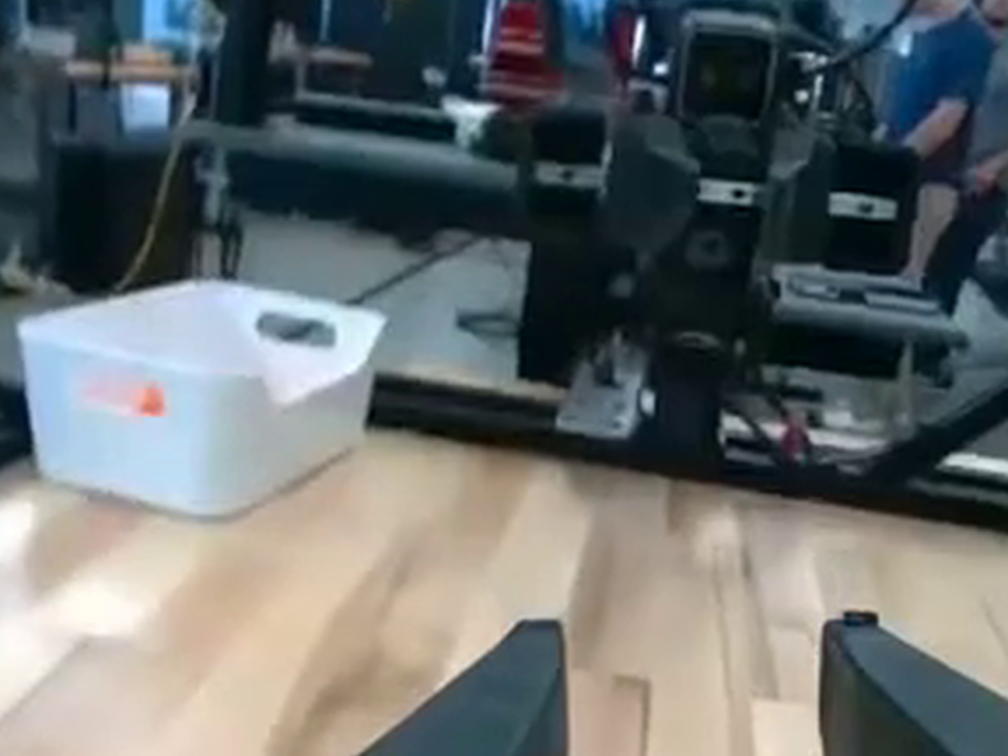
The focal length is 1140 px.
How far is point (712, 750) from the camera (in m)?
0.453
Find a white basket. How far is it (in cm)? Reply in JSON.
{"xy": [201, 383], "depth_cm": 56.0}
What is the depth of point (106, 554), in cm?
53.6
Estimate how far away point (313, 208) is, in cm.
111.7
